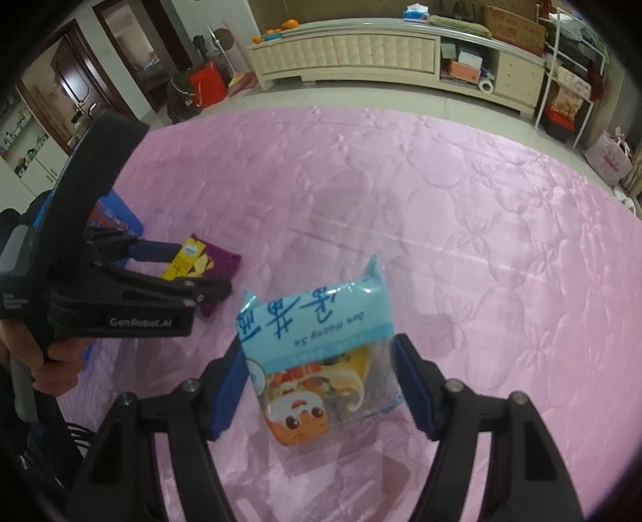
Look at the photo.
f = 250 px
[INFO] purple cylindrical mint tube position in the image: Not visible
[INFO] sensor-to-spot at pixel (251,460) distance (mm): 125
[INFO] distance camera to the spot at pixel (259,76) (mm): 1193
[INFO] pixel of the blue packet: (321,363)
